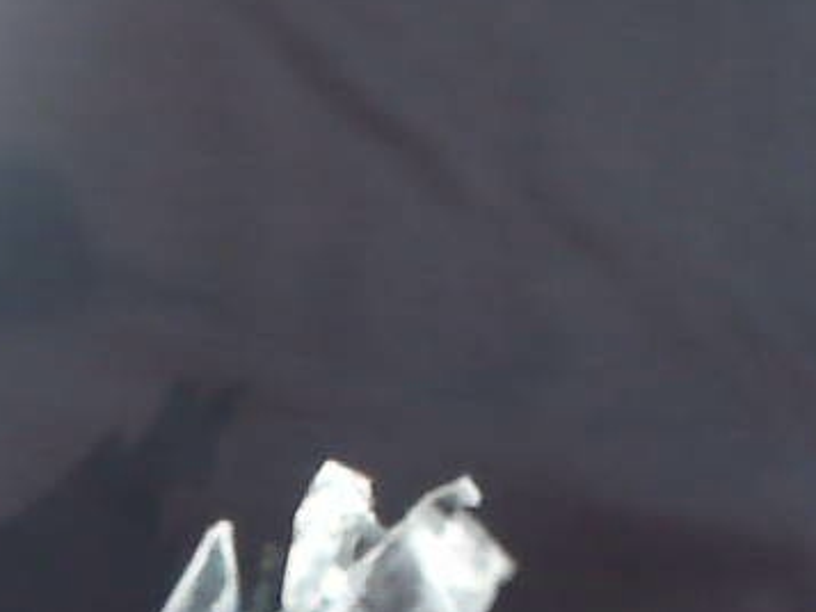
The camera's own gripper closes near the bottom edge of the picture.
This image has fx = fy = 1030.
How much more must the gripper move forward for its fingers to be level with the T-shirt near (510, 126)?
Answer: 5.7 in
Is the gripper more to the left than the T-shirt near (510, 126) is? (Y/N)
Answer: Y
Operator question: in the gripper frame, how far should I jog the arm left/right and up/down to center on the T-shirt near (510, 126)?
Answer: 1.7 in to the right and 1.0 in down
